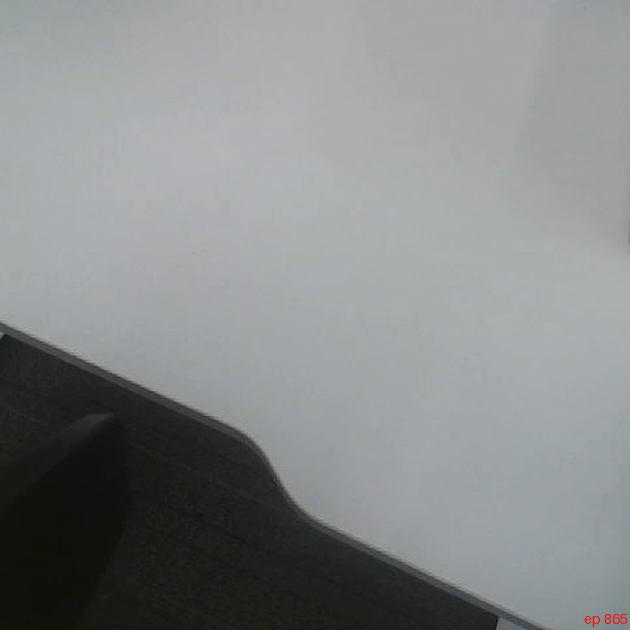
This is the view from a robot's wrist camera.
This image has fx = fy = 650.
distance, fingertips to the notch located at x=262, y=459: 23.5 cm
